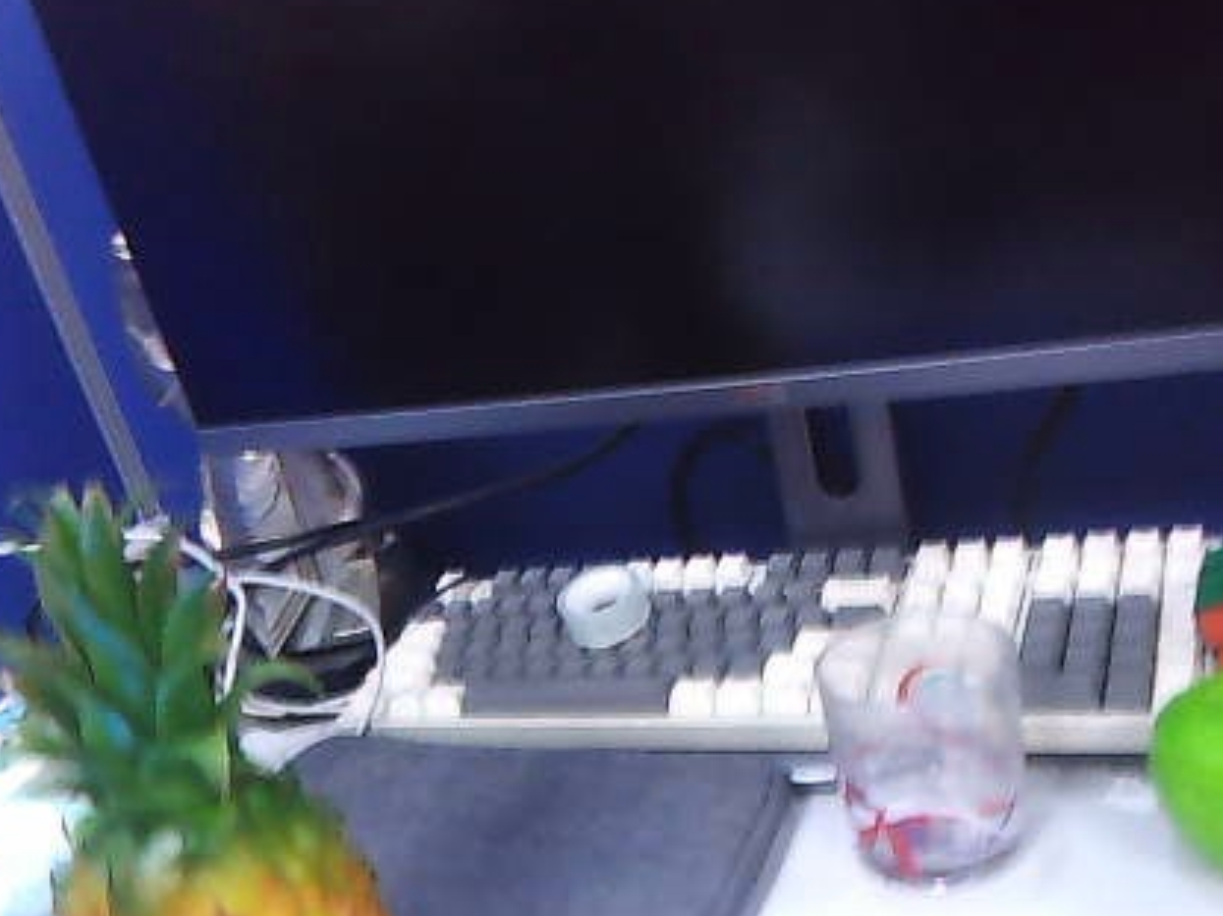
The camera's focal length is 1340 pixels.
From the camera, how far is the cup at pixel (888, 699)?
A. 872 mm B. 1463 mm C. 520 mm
C
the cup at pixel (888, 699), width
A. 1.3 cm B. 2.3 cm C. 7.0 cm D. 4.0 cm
C
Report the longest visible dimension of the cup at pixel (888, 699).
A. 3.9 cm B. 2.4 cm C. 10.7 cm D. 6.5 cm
C
